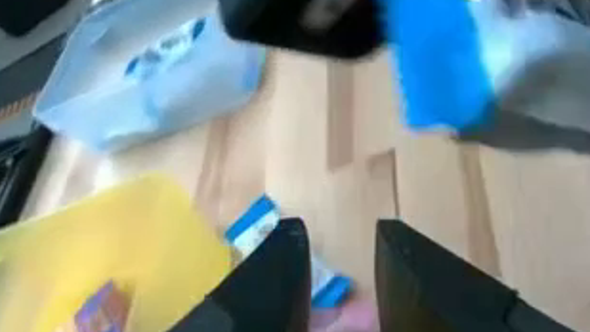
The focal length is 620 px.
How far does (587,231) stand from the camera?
24.9 cm

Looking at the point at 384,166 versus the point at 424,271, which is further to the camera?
the point at 384,166

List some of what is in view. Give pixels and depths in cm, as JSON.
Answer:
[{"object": "bar", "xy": [531, 75], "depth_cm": 8.8}]

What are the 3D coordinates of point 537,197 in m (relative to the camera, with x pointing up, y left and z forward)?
(-0.013, -0.105, 0.270)

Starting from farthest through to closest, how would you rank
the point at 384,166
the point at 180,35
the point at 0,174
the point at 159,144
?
the point at 0,174 > the point at 180,35 > the point at 159,144 > the point at 384,166

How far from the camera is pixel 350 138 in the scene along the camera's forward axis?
359mm

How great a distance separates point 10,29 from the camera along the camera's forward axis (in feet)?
13.178

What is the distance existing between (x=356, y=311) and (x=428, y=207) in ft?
0.199

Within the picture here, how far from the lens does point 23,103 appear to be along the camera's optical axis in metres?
3.307

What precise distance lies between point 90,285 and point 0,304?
62mm

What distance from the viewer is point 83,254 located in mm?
401

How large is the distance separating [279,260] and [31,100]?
3474 millimetres

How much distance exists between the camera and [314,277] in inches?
11.94

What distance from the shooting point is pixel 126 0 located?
546 millimetres

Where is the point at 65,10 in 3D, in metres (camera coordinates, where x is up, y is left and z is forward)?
(0.994, 1.463, 3.877)

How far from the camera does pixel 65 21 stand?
374.9 centimetres

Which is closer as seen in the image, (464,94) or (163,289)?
(464,94)

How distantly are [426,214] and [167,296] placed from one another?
0.130m
